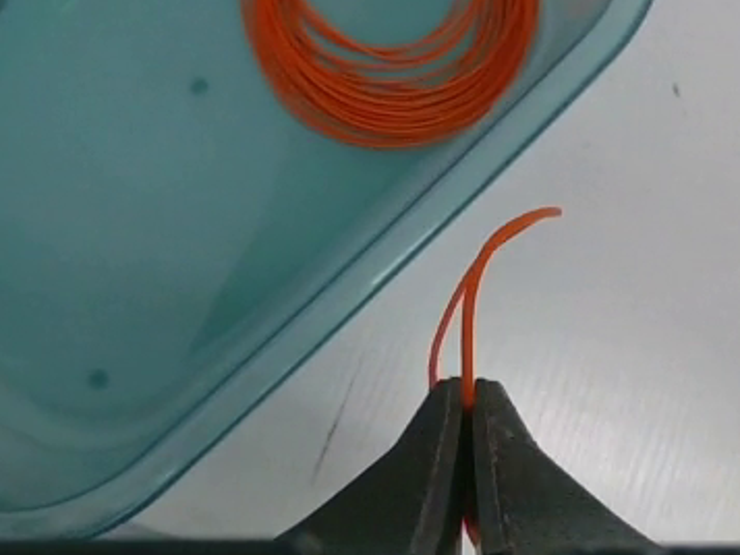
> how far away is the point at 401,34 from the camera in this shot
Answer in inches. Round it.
I'd estimate 15 inches.
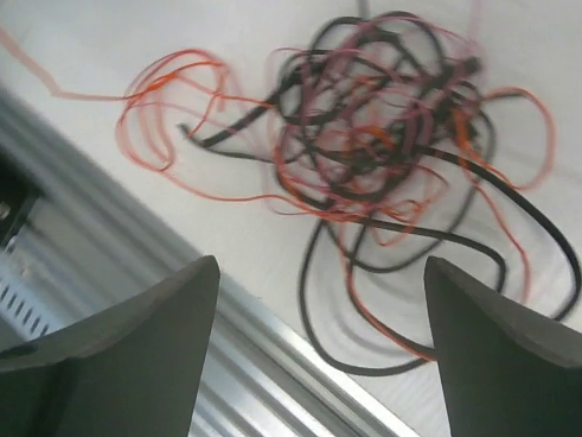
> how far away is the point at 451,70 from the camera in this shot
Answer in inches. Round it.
I'd estimate 12 inches.
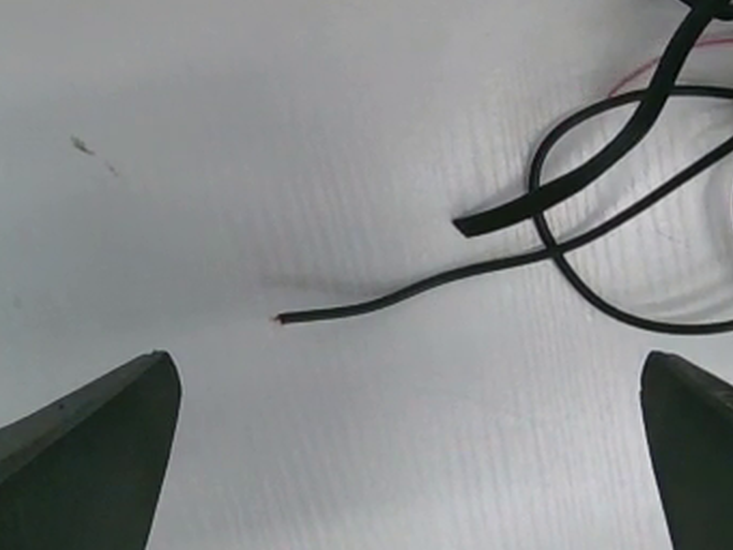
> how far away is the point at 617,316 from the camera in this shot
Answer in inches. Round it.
I'd estimate 10 inches.
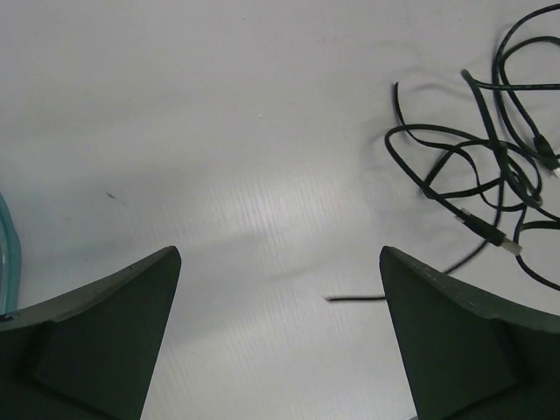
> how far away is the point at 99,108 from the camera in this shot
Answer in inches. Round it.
I'd estimate 10 inches.
